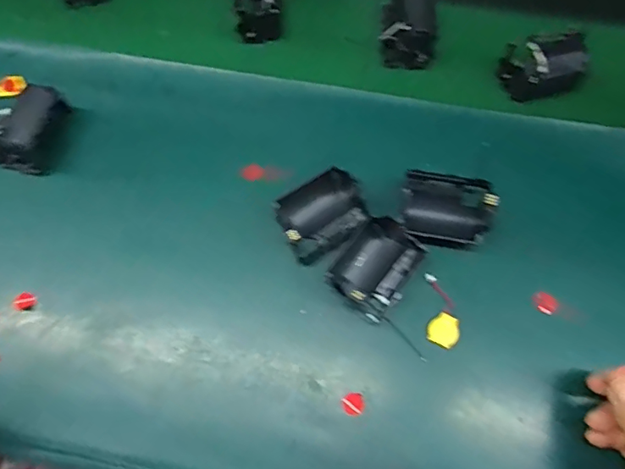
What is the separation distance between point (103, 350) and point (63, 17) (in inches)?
13.92

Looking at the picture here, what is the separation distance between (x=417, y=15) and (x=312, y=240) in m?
0.244

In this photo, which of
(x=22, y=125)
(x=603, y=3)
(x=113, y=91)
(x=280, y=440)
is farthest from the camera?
(x=603, y=3)

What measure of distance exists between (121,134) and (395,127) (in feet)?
0.824

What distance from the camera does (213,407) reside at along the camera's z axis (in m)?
0.382

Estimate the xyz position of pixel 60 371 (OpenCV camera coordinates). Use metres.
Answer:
(-0.196, 0.106, 0.396)

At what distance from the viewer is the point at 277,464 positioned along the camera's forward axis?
14.24 inches

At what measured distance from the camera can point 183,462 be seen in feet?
1.196

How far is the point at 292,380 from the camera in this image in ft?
1.267

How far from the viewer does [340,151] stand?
455 millimetres

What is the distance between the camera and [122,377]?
39.4cm

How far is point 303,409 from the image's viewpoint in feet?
1.236

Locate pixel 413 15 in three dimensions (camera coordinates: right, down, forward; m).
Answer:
(0.096, -0.208, 0.482)

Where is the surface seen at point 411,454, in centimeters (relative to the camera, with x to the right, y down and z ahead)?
(7.1, 15.9, 36.8)

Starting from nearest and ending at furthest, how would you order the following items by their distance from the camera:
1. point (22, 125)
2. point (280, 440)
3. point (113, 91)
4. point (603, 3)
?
point (280, 440) → point (22, 125) → point (113, 91) → point (603, 3)

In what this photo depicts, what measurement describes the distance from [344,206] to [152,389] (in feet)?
0.684

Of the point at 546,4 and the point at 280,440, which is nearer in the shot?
the point at 280,440

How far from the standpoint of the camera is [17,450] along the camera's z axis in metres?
0.379

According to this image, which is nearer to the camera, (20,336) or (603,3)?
(20,336)

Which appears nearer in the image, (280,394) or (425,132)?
(280,394)

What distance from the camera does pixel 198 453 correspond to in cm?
36.7

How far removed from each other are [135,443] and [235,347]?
98 mm

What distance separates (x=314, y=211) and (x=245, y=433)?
0.588ft
